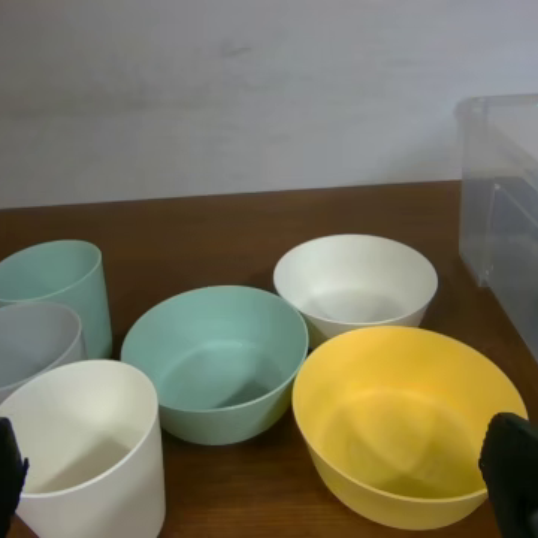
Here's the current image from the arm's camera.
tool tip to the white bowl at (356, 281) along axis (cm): 30.0
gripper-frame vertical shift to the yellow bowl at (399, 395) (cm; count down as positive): 13.9
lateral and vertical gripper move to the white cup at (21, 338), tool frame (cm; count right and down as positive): (-14.5, 9.7)
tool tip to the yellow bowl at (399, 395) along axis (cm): 17.6
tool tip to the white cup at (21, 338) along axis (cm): 17.8
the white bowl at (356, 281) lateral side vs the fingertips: right
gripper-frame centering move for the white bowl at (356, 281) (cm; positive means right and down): (8.5, 12.0)
